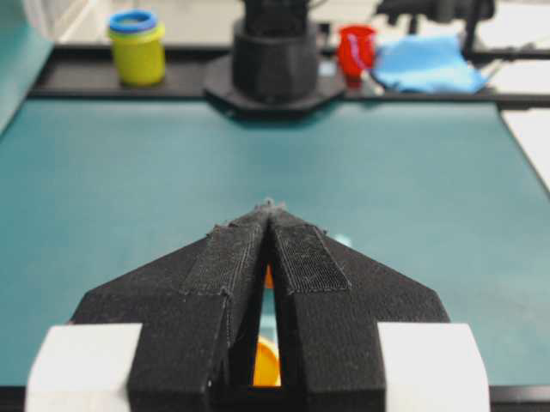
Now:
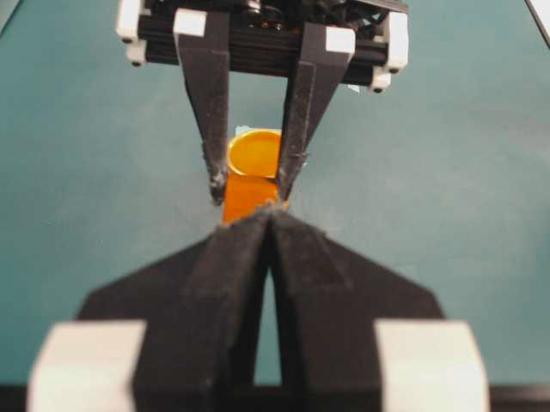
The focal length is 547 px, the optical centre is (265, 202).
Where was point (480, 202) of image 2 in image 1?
out of view
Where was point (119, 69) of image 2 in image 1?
[68, 282]
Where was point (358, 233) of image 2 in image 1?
out of view
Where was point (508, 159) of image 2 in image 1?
out of view
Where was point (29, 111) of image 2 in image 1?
out of view
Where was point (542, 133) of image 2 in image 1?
out of view
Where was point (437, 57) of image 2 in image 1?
[459, 257]
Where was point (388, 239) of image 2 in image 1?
out of view
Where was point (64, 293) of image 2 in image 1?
out of view
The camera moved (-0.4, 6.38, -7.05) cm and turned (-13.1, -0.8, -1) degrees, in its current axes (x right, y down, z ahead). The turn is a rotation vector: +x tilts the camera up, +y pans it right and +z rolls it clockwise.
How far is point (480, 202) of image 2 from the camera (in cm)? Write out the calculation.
Same point in image 1: out of view, so can't triangulate
Estimated depth ≈ 31.1 cm
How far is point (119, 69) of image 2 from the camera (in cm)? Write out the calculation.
Same point in image 1: (68, 282)
Lens distortion: small
With the camera's turn undone = (68, 282) rotated by (13.1, 0.8, 1) degrees = (78, 153)
Disparity in y = 153 - 69 = 84 px
Pixels from centre = 153 - 202 = -49 px
Depth = (focal length * move down - pixels from centre * move ahead) / disparity = (547 * 6.38 - (-49) * (-7.05)) / 84 = (3489.86 - 345.45) / 84 = 3144.41 / 84 = 37.4 cm
